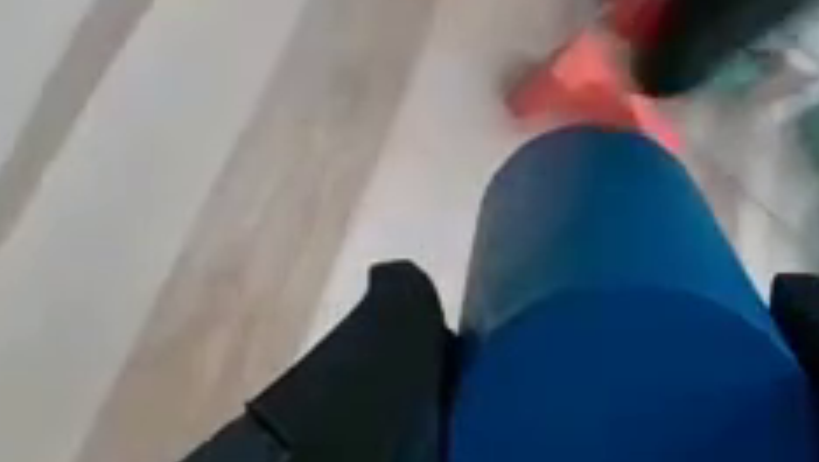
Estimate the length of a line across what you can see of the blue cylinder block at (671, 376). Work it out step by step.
True size: about 2.7 cm
Edge pixels: (456, 376), (806, 376)
Apparent size = 806 - 456 = 350 px
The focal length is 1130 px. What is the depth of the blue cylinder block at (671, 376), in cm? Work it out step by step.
Depth = focal length * true size / apparent size = 1130 * 2.7 / 350 = 8.7 cm
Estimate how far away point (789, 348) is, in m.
0.09
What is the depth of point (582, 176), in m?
0.12
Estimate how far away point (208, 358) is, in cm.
32.0
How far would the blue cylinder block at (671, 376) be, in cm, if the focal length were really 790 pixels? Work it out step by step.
Depth = focal length * true size / apparent size = 790 * 2.7 / 350 = 6.1 cm
